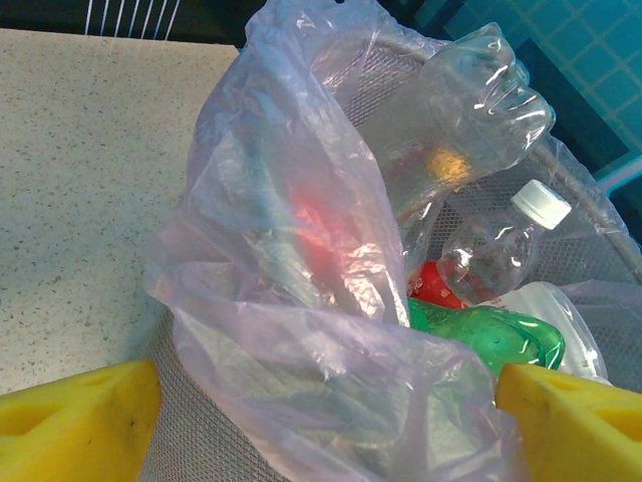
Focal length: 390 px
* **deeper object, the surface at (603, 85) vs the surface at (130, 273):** the surface at (603, 85)
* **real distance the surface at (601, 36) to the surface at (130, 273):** 21.3 inches
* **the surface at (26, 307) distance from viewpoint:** 11.3 inches
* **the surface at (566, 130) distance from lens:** 18.3 inches
